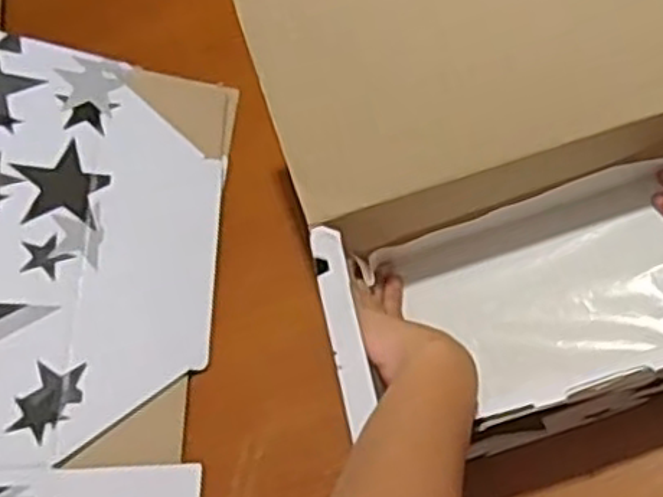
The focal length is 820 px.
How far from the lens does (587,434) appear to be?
50.3cm

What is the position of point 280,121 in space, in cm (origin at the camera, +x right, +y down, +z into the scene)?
(-2.6, -7.6, 50.6)

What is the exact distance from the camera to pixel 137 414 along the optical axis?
590 mm

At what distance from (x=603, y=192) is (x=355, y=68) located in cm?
20.8

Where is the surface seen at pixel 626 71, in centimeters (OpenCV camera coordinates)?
(18.3, -11.0, 47.5)

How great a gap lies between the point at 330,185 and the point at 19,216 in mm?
218

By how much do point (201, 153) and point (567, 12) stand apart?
30.3 centimetres

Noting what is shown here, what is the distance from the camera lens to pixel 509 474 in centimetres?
51.3

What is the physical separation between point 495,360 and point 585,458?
0.085 metres

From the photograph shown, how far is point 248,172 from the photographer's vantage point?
25.50 inches

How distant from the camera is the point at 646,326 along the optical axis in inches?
19.96

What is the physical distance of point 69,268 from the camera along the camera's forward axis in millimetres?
604

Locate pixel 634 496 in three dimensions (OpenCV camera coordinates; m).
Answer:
(0.188, 0.155, 0.487)

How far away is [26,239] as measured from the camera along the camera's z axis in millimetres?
601

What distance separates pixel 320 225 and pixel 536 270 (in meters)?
0.164

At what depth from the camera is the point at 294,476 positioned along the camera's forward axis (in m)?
0.579

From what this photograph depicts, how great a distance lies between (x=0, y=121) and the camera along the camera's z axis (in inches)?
24.28
